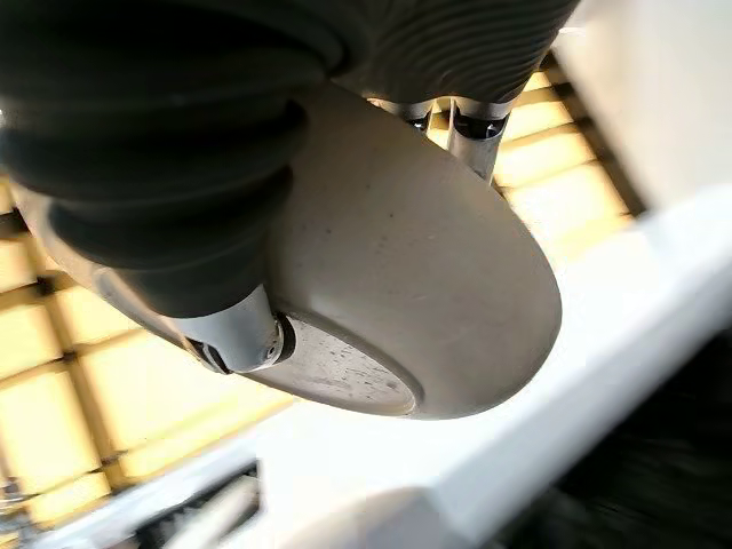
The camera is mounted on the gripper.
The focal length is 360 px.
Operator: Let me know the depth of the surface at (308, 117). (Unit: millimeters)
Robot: 70 mm
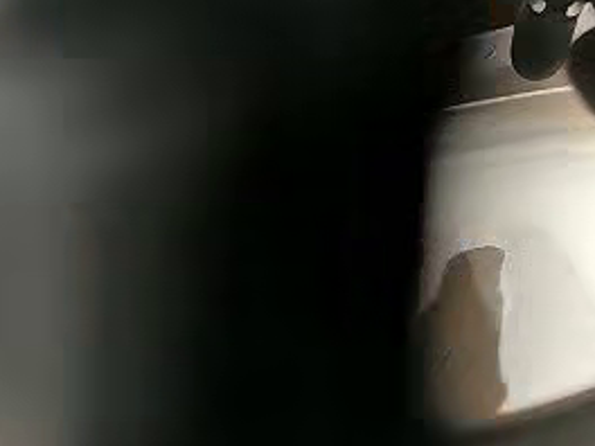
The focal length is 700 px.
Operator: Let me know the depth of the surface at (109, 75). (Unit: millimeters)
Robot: 79 mm
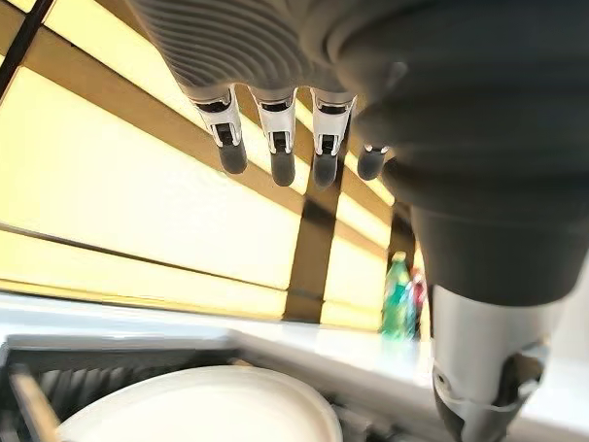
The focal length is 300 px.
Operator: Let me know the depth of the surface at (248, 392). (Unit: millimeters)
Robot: 263 mm
